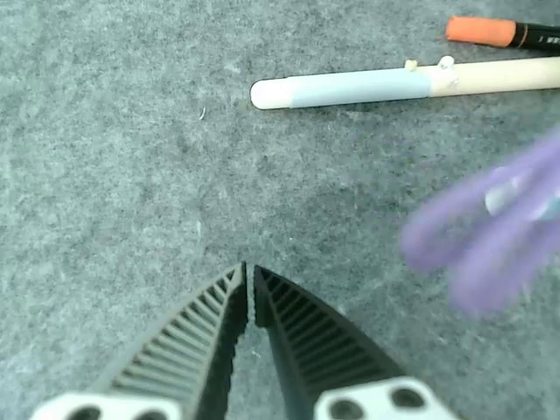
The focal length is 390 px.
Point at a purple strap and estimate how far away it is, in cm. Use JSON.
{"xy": [498, 227], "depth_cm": 15.3}
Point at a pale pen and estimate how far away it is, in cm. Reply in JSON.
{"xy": [393, 83], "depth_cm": 15.8}
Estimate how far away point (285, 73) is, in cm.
16.7
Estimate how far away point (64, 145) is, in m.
0.158
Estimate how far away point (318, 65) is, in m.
0.168
